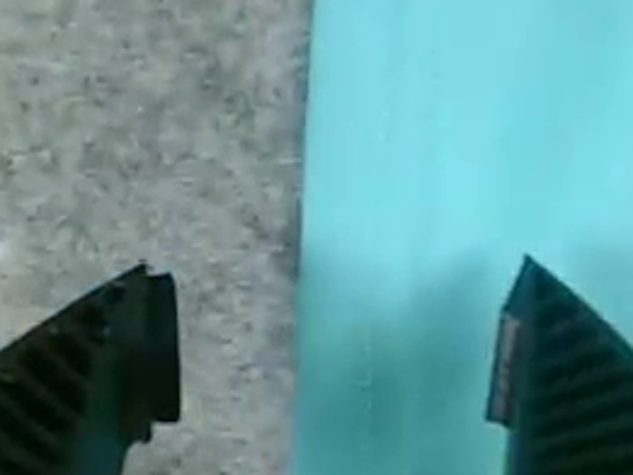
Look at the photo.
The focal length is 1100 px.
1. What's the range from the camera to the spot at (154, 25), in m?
Roughly 0.130 meters.
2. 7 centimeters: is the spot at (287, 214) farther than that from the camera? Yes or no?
Yes
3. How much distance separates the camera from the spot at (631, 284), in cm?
About 14.6 centimeters.
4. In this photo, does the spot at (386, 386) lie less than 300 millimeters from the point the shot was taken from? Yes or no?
Yes
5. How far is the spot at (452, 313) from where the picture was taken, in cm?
That's 15.1 centimeters.
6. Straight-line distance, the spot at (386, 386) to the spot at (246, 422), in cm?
About 2.3 centimeters, straight-line.
